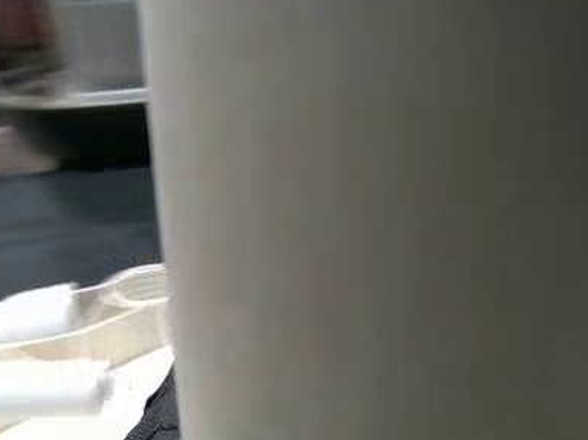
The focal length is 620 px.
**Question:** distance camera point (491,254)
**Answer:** 4.3 centimetres

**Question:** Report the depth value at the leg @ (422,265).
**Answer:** 4.4 centimetres

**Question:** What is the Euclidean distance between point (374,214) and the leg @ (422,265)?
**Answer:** 0.5 centimetres

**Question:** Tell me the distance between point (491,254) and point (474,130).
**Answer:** 0.9 centimetres

